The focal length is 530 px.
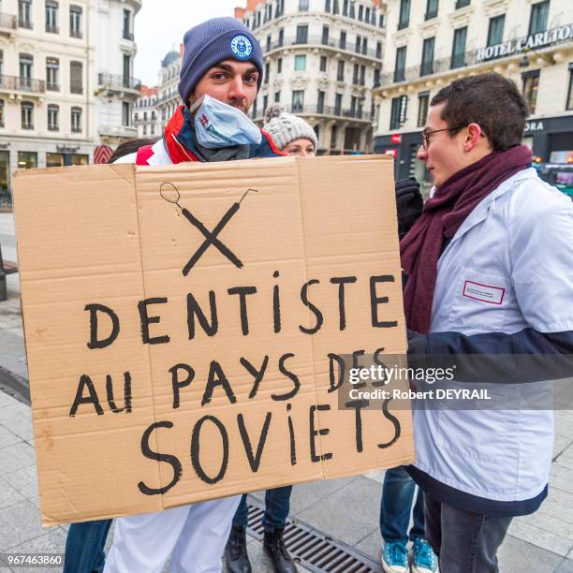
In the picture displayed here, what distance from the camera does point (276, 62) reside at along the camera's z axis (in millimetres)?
44656

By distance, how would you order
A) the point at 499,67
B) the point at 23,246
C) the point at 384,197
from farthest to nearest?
1. the point at 499,67
2. the point at 384,197
3. the point at 23,246

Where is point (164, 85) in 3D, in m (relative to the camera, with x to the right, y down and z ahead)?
(-18.28, -30.05, 78.75)

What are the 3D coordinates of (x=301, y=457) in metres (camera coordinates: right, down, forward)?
(0.04, 0.45, 1.39)

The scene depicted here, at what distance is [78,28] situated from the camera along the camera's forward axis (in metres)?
31.9

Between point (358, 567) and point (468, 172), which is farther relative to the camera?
point (358, 567)

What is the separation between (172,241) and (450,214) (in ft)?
2.71

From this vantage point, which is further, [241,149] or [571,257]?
[241,149]

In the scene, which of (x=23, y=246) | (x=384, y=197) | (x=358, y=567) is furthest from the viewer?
(x=358, y=567)

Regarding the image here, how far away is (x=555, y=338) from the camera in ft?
4.57

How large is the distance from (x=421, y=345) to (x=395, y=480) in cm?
106

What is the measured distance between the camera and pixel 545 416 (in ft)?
5.05

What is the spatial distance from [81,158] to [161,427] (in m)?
35.5

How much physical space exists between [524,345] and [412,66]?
29.9 m

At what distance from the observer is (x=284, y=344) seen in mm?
1359

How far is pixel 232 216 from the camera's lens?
1329 millimetres

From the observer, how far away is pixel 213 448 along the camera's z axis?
134 centimetres

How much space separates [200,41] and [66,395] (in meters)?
1.15

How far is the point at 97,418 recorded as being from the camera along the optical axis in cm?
127

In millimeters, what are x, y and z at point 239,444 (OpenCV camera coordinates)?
(-121, 405, 1350)

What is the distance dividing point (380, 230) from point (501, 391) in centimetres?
59

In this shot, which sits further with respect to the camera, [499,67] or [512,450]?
[499,67]

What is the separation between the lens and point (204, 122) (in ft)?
5.36
